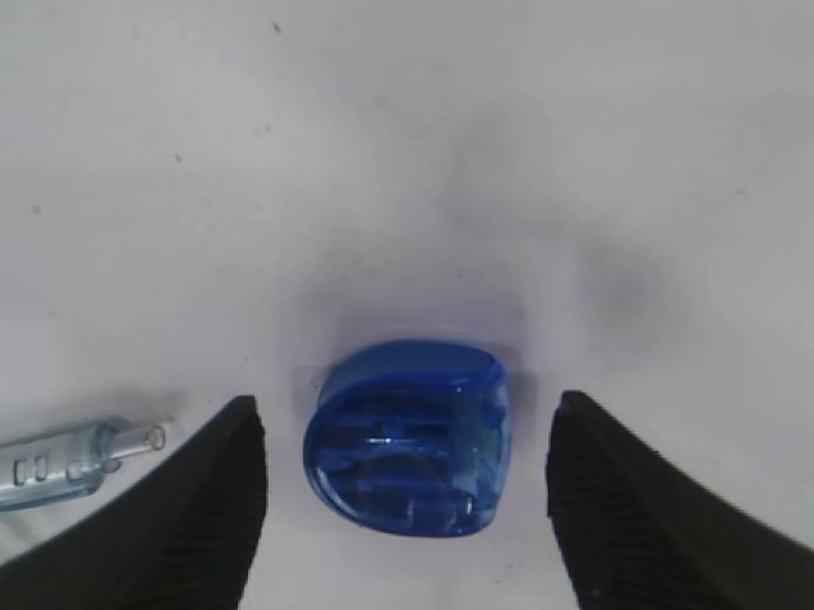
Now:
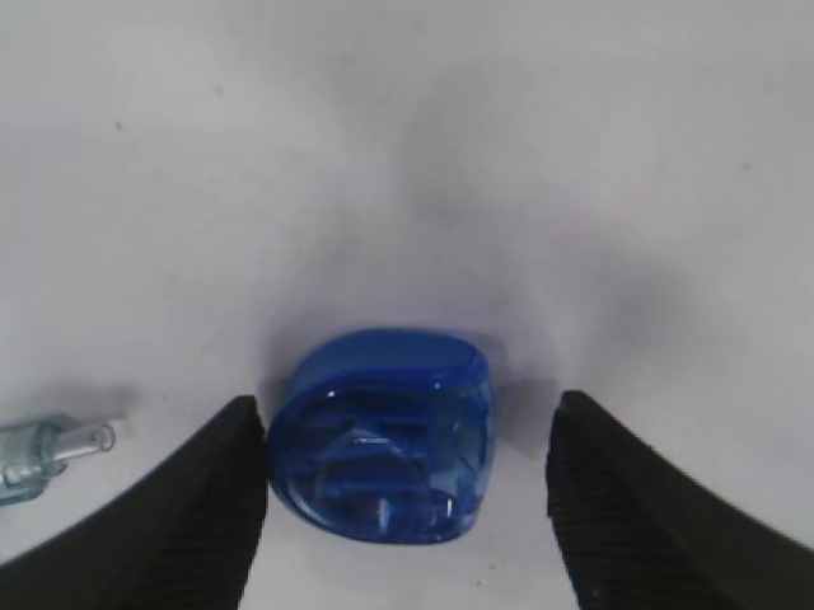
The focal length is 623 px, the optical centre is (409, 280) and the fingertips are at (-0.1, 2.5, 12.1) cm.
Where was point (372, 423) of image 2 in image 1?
[399, 424]
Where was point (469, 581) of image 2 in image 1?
[491, 576]
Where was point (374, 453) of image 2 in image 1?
[402, 451]
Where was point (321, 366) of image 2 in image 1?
[352, 372]
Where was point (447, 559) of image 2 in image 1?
[469, 553]
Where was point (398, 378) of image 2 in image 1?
[424, 383]
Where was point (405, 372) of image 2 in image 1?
[429, 378]
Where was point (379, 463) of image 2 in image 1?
[406, 461]
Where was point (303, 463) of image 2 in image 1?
[336, 460]
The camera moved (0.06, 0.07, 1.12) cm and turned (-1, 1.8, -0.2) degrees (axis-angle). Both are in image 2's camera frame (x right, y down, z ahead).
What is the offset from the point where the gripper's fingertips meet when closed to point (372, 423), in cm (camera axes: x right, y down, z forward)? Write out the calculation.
Match in image 1: (399, 424)
Lens distortion: small
With the camera's turn undone = (399, 424) rotated by (1, -1.8, 0.2) degrees = (379, 413)
Disparity in y = 413 - 423 = -10 px
Pixels from centre = 413 - 280 = 133 px
Depth = (focal length * move down - pixels from centre * move ahead) / disparity = (623 * 0.07 - 133 * 1.12) / (-10) = (43.61 - 148.96) / (-10) = -105.35 / (-10) = 10.5 cm
Right of the camera = (x - centre x) * depth / focal length = (372 - 409) * 10.5 / 623 = -0.6 cm
Down from the camera = (y - centre y) * depth / focal length = (423 - 280) * 10.5 / 623 = 2.4 cm
Offset = (right, down, depth) - fingertips = (-0.6, 2.4, 10.5) - (-0.1, 2.5, 12.1) = (-0.5, -0.1, -1.6) cm
Between the fingers? yes
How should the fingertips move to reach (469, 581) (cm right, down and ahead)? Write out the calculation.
Match in image 1: (491, 576)
Lens distortion: small
With the camera's turn undone = (491, 576) rotated by (1, -1.8, 0.2) degrees = (470, 562)
Disparity in y = 562 - 581 = -19 px
Pixels from centre = 562 - 280 = 282 px
Depth = (focal length * move down - pixels from centre * move ahead) / disparity = (623 * 0.07 - 282 * 1.12) / (-19) = (43.61 - 315.84) / (-19) = -272.23 / (-19) = 14.3 cm
Right of the camera = (x - centre x) * depth / focal length = (469 - 409) * 14.3 / 623 = 1.4 cm
Down from the camera = (y - centre y) * depth / focal length = (581 - 280) * 14.3 / 623 = 6.9 cm
Offset = (right, down, depth) - fingertips = (1.4, 6.9, 14.3) - (-0.1, 2.5, 12.1) = (1.5, 4.4, 2.2) cm
Between the fingers? no
